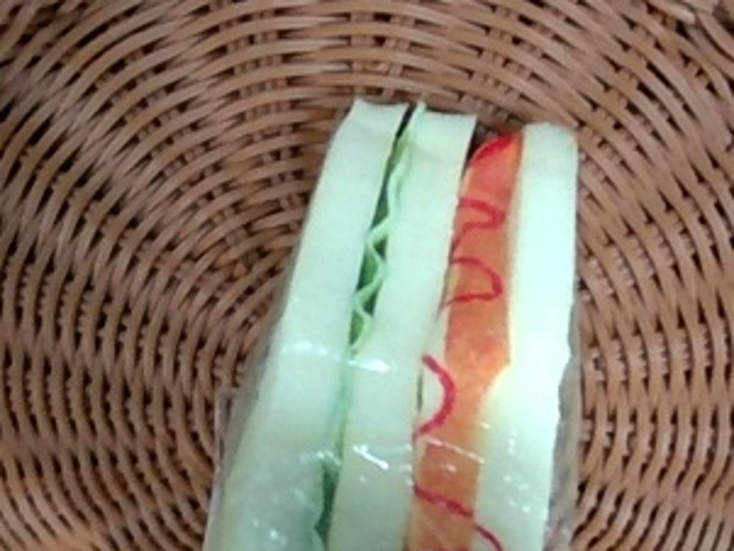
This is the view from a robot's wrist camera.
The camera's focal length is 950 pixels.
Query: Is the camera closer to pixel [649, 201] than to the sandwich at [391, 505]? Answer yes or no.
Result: no
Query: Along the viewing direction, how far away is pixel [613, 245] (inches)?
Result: 8.4 in
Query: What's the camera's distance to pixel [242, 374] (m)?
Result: 0.221 m
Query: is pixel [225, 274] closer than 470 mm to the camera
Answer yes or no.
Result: yes
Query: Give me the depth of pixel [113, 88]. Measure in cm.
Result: 20.9 cm
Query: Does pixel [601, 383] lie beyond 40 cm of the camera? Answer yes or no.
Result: no
